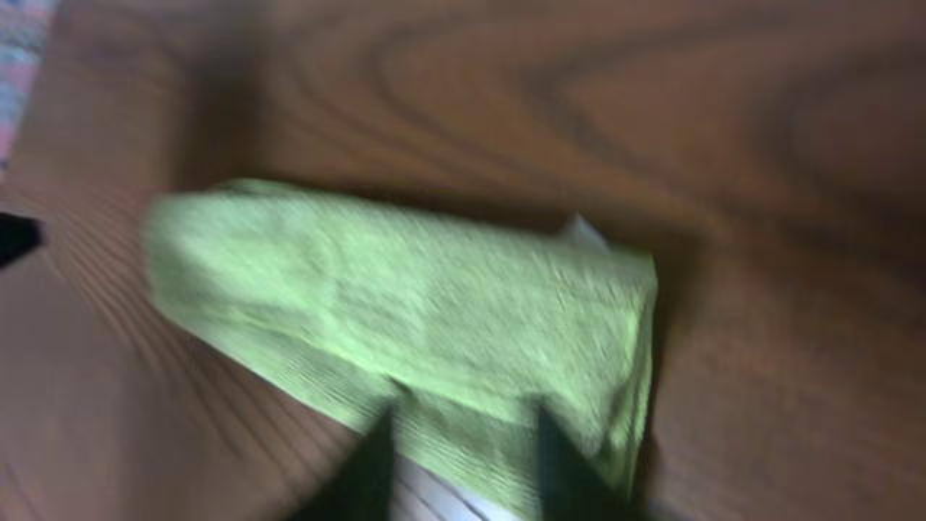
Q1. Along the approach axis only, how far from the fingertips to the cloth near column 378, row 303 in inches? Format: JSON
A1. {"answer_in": 4.1}

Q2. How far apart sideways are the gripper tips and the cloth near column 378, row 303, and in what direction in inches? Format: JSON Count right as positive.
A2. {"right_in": -1.4}

